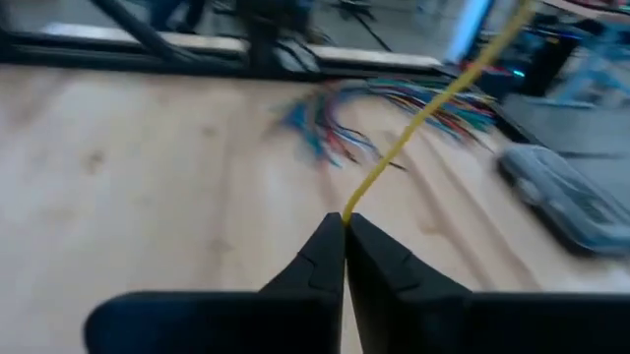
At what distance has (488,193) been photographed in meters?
0.373

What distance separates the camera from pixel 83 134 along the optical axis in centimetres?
34.6

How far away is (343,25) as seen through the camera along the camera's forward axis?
3.497 meters

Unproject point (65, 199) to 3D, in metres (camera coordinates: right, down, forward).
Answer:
(-0.218, 0.019, 0.276)

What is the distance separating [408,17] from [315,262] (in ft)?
15.325

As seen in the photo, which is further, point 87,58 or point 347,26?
point 347,26

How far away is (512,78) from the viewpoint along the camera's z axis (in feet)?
6.723

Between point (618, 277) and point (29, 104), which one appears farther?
point (29, 104)

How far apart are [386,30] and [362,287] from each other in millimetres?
3841

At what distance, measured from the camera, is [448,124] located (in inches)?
18.97

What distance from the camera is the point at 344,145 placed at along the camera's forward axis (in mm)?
403

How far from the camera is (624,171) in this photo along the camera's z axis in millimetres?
2093

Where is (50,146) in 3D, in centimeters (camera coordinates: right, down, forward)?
(-27.1, -3.3, 32.5)

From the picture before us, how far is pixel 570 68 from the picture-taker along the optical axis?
281.0cm

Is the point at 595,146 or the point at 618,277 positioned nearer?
the point at 618,277

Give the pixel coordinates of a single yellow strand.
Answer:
(423, 112)

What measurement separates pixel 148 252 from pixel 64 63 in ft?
1.219

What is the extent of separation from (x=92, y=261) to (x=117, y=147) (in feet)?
0.482
